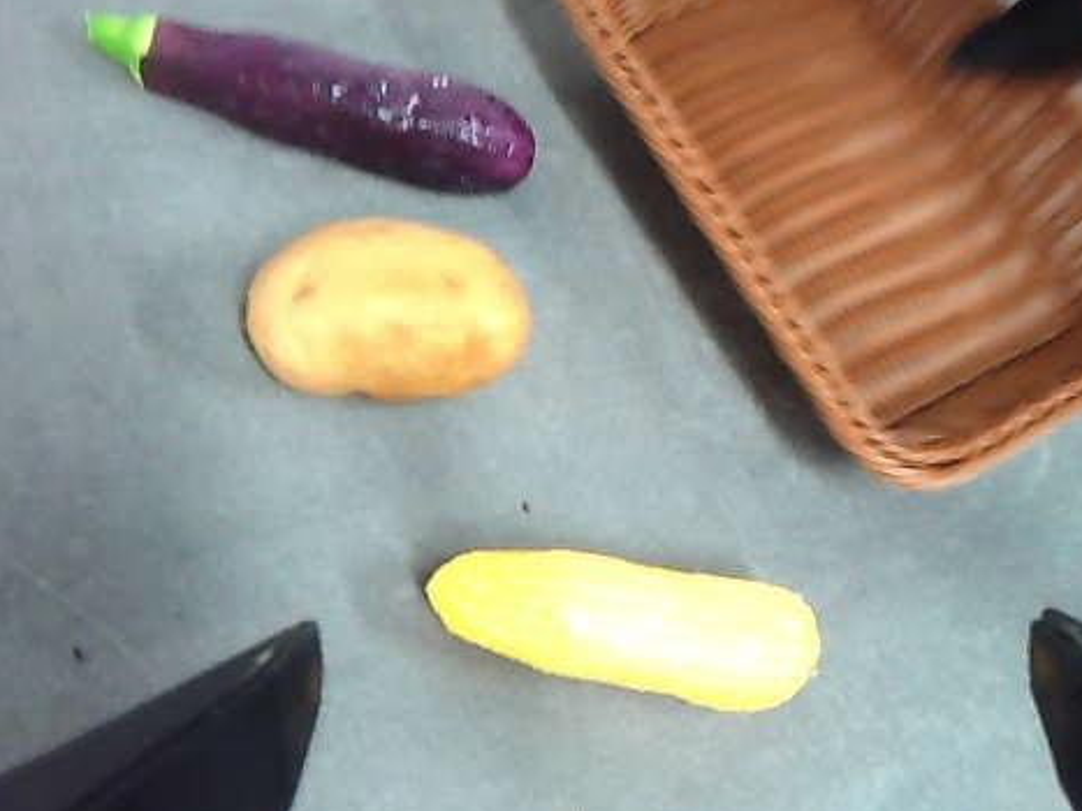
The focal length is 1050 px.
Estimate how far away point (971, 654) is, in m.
0.432
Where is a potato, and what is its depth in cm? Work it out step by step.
Location: (392, 309)
Opposite edges: (246, 309), (529, 309)
Apparent size = 529 − 246 = 283 px
Real size ≈ 9.3 cm
Distance from the camera = focal length × real size / apparent size = 1050 × 9.3 / 283 = 34.5 cm
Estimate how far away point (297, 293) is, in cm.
34.3
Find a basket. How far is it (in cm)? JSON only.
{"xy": [948, 249], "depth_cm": 52.0}
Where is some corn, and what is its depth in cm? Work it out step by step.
Location: (717, 643)
Opposite edges: (426, 593), (817, 659)
Apparent size = √((817 − 426)² + (659 − 593)²) = 397 px
Real size ≈ 13.2 cm
Distance from the camera = focal length × real size / apparent size = 1050 × 13.2 / 397 = 34.9 cm
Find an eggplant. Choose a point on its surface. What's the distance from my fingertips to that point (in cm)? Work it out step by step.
Where the fingertips would meet: at (679, 650), depth ≈ 13.3 cm
Eggplant: at (422, 128), depth ≈ 41.1 cm
Forward = object depth − fingertip depth = 41.1 − 13.3 = 27.8 cm
Right of the fingertips ≈ -10.0 cm
Down from the fingertips ≈ -14.7 cm
Straight-line distance = √(forward² + right² + down²) = √(27.8² + (-10.0)² + (-14.7)²) = 33.0 cm
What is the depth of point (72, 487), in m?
0.333
